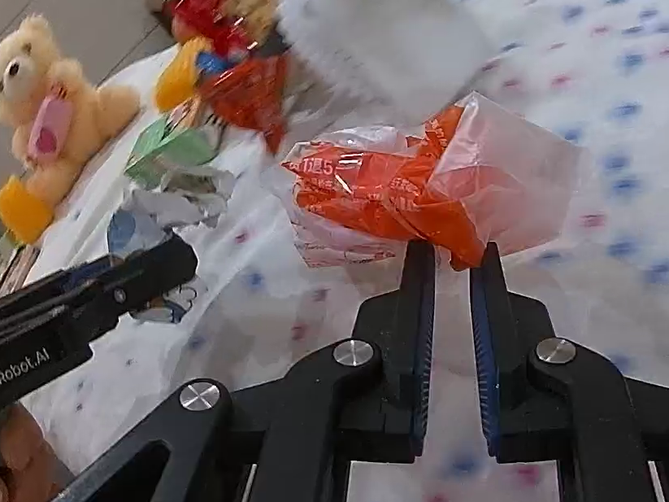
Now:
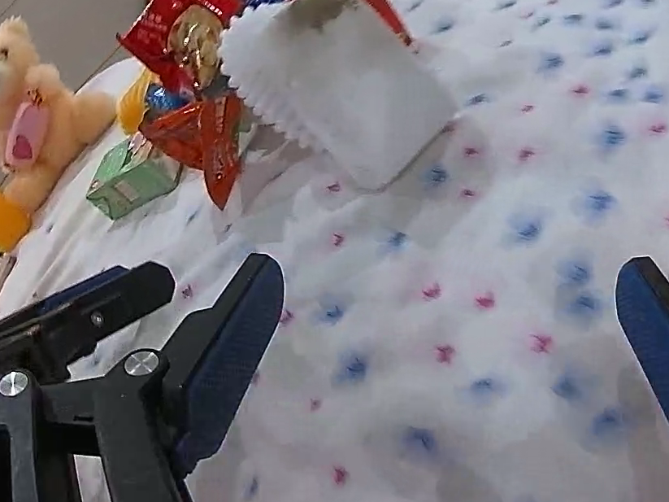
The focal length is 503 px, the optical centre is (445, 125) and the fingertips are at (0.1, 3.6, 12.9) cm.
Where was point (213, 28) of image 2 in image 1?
out of view
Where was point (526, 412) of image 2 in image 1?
[588, 275]
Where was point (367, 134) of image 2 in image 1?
[423, 68]
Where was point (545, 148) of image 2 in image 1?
[576, 75]
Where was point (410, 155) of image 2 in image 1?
[458, 89]
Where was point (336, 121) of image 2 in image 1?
[395, 59]
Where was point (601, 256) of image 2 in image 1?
[634, 149]
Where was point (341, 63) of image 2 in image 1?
[398, 9]
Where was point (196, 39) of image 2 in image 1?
[249, 5]
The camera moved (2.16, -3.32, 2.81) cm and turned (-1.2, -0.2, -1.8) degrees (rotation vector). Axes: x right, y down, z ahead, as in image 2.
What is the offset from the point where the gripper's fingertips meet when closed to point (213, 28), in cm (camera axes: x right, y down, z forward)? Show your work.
In image 1: out of view, so can't triangulate
Estimated depth ~ 23.1 cm
Right of the camera ~ -11.7 cm
Down from the camera ~ -4.9 cm
From the fingertips = (right, down, depth) - fingertips = (-11.7, -4.9, 23.1) - (0.1, 3.6, 12.9) = (-11.8, -8.5, 10.2) cm
Would the fingertips close on that exact spot? no
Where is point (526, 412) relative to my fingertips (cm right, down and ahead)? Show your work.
In image 1: (588, 275)
Lens distortion: too large to triangulate
Estimated depth ~ 11.9 cm
Right of the camera ~ 2.2 cm
Down from the camera ~ 7.8 cm
From the fingertips = (right, down, depth) - fingertips = (2.2, 7.8, 11.9) - (0.1, 3.6, 12.9) = (2.1, 4.2, -1.0) cm
Would the fingertips close on that exact spot? no
